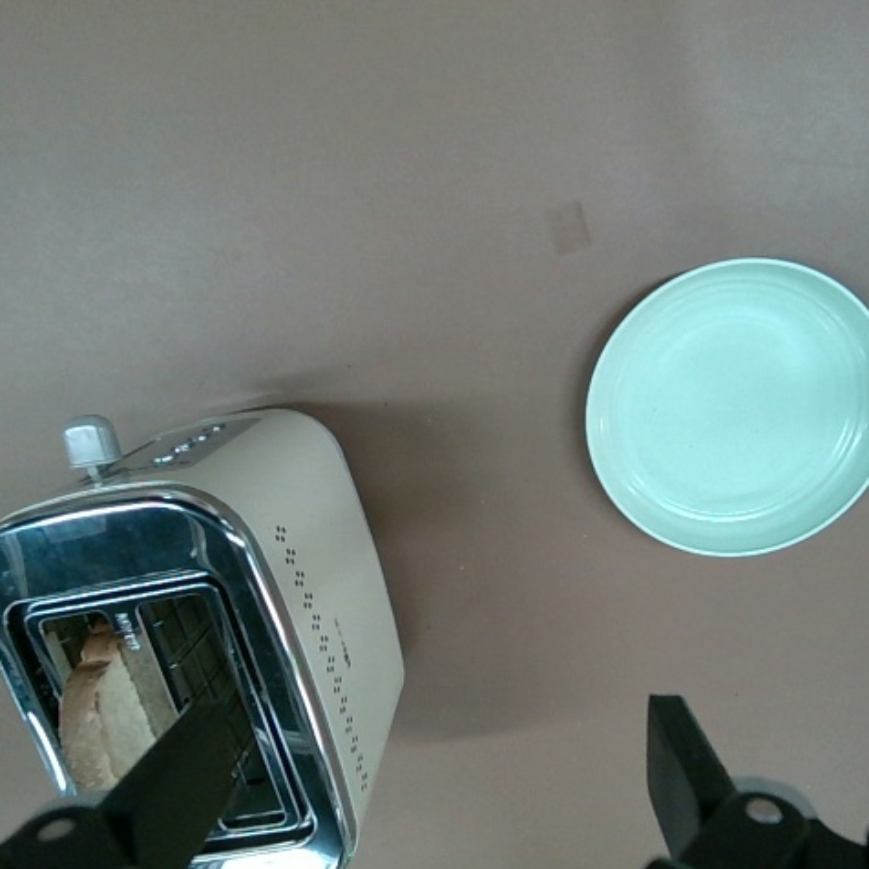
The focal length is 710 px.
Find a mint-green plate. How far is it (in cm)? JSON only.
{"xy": [743, 397], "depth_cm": 47.2}
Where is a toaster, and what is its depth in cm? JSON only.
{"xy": [216, 546], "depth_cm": 32.8}
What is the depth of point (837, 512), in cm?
47.5
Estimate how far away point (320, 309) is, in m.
0.48
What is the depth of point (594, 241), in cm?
45.5
